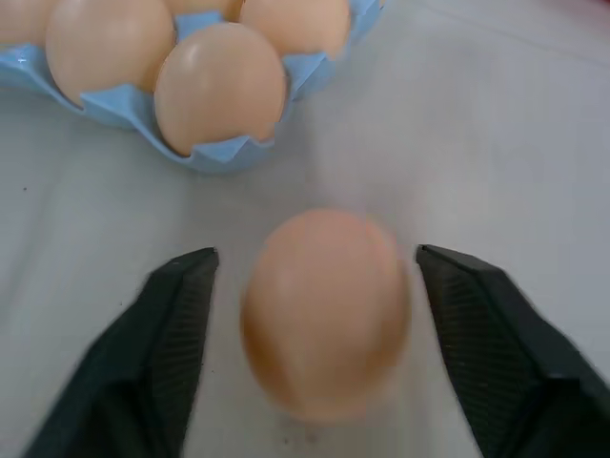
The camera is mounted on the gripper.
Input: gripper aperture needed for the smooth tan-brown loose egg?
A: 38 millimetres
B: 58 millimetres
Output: A
